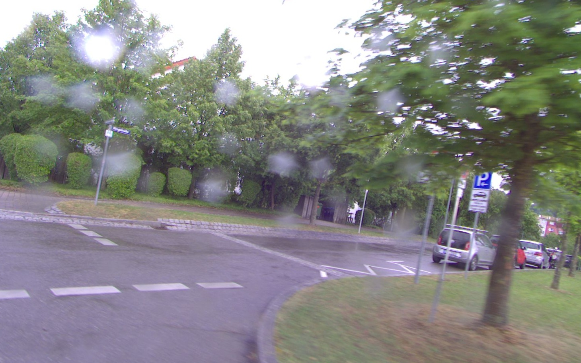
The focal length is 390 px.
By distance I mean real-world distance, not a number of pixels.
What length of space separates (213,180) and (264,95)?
55.3 ft

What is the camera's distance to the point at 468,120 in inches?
154

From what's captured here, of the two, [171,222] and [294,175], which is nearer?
[171,222]

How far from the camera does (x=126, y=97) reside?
1823 centimetres

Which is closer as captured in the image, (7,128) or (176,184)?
(176,184)

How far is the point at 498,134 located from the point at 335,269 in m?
6.25

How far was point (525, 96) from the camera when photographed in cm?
258

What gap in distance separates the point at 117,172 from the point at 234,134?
6047 millimetres

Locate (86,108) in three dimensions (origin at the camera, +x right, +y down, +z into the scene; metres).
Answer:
(-10.73, -3.67, 21.25)

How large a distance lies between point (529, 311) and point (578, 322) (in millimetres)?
783

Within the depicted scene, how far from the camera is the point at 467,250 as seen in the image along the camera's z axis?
48.0 ft

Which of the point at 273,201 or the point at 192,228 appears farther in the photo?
the point at 273,201

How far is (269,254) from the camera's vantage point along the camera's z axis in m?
10.5

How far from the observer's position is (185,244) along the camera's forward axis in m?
9.85

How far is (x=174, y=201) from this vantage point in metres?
19.7

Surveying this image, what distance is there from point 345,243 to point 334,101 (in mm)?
12820

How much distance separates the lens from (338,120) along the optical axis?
17.2ft

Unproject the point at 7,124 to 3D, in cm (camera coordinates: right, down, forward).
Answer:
(-1517, -290, 2177)

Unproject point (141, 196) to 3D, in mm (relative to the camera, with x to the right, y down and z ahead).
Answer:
(-7347, 734, 19681)

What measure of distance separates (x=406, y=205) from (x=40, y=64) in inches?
860

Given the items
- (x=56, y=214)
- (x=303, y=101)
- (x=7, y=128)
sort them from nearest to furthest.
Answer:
(x=303, y=101), (x=56, y=214), (x=7, y=128)

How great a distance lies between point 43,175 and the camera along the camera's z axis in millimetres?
17232

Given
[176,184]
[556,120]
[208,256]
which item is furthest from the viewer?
[176,184]
